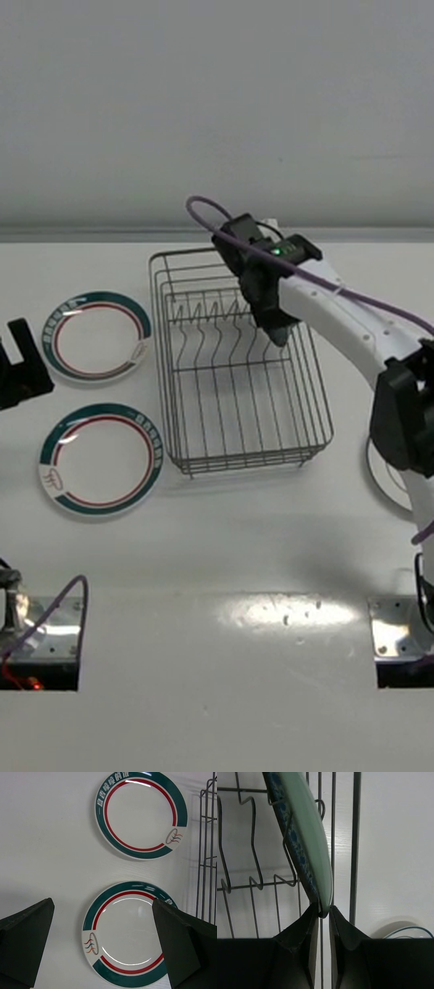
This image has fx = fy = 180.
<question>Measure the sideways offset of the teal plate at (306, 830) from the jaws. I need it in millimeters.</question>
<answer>9 millimetres left</answer>
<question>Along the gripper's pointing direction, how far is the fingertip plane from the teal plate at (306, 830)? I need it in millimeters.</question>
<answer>Around 19 millimetres</answer>
